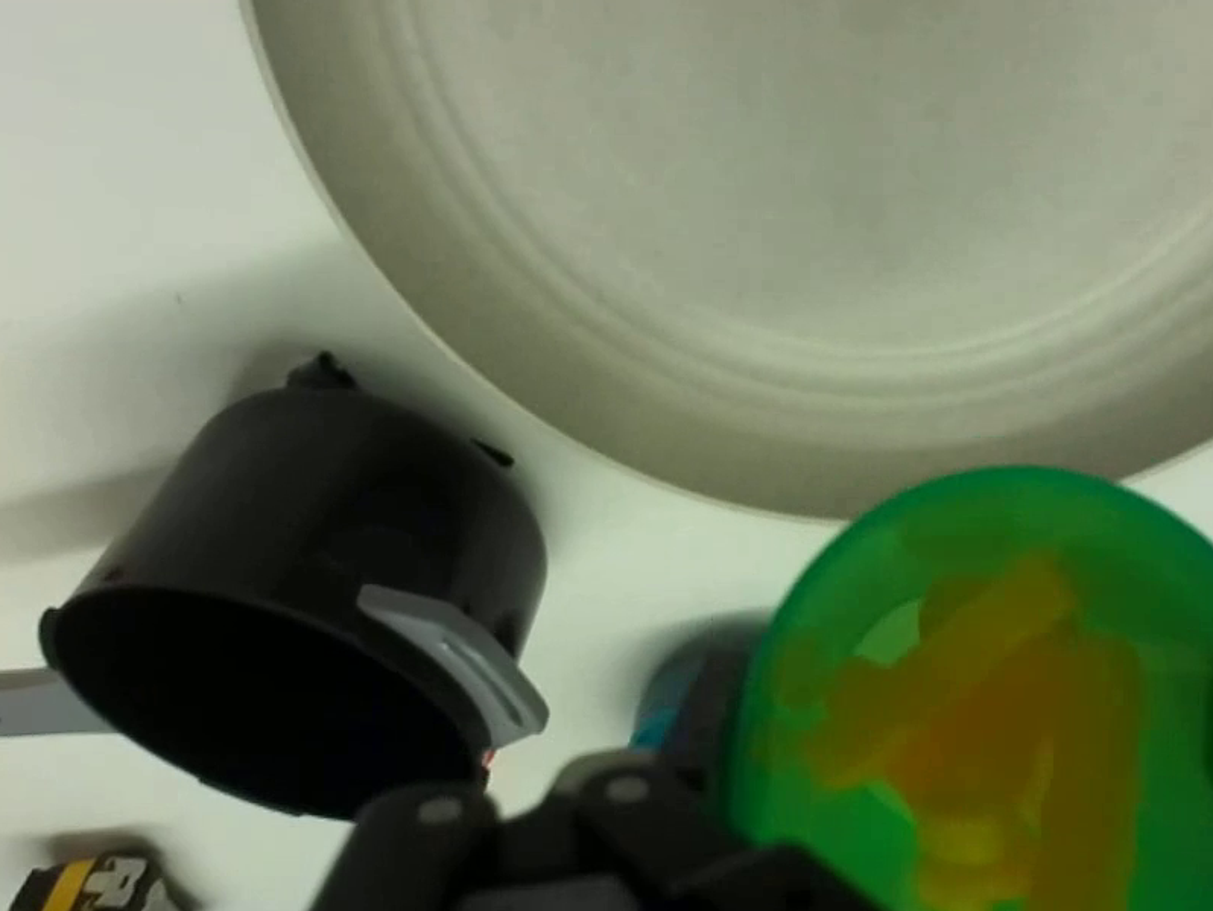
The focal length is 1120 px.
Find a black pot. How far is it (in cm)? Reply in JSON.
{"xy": [326, 514], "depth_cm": 26.6}
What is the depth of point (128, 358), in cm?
32.0
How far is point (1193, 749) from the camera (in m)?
0.154
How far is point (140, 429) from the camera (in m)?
0.339
